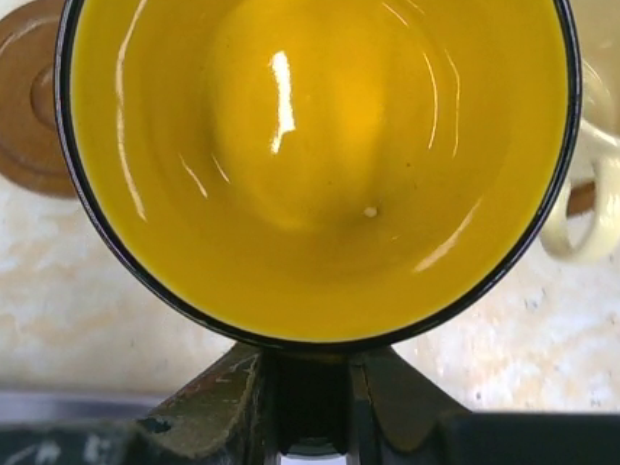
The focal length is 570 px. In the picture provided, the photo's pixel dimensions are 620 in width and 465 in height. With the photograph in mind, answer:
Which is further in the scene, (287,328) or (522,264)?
(522,264)

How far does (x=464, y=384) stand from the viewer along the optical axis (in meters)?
0.29

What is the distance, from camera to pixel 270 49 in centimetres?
13.2

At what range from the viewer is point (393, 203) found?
13.1cm

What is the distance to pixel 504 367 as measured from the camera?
0.29 meters

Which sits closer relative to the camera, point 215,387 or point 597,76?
point 215,387

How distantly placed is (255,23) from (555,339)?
9.39 inches

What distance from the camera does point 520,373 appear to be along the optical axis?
0.29m

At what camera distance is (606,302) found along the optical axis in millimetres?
293

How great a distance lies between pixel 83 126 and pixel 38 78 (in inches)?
9.28

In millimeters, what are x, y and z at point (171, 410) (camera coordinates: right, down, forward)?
(-20, 25, 81)

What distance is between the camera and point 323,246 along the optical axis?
12.8 centimetres

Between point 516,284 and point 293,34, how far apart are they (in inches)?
8.34

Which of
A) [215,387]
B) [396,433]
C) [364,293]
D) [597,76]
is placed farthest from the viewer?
[597,76]

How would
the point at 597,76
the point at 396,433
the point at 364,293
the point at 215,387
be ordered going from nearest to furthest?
the point at 396,433, the point at 215,387, the point at 364,293, the point at 597,76

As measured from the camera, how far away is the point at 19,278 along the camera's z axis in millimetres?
302

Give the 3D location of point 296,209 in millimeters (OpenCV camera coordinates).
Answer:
(-3, -5, 136)

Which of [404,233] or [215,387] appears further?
[404,233]

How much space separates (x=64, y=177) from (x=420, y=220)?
9.17 inches

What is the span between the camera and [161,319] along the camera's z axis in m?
0.30

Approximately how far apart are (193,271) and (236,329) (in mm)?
15

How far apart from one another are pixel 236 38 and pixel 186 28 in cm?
1.3

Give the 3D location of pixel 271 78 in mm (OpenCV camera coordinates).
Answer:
(-9, -36, 133)
